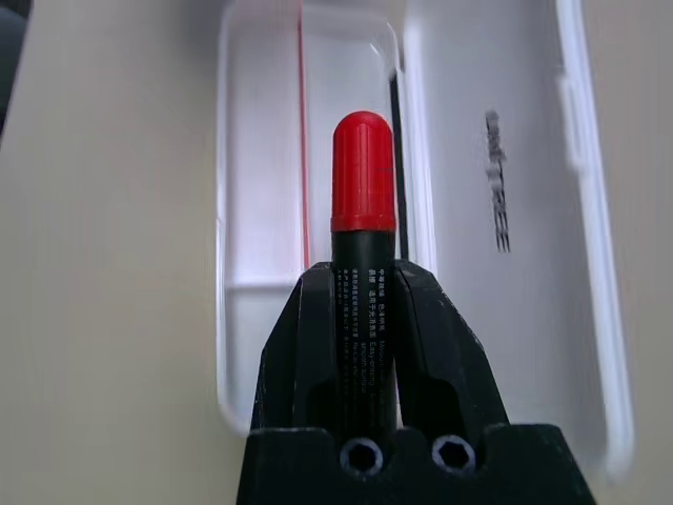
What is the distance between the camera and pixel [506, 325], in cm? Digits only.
14.9
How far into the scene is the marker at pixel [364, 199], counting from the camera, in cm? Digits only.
11.1
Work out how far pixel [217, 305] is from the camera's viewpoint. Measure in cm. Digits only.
18.2
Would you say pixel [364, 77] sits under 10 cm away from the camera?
no
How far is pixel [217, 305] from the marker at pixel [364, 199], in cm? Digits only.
10.0
